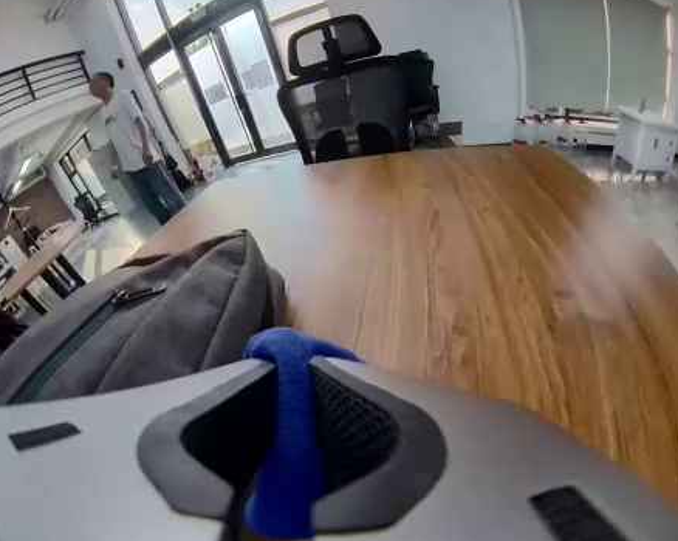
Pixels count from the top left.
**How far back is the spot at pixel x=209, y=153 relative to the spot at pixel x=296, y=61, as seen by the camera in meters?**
3.04 meters

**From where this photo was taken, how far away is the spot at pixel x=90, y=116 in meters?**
2.67 meters

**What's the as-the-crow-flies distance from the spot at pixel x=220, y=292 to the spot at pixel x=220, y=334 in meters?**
0.03 meters

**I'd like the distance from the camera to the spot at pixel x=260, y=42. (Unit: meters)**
2.38 meters

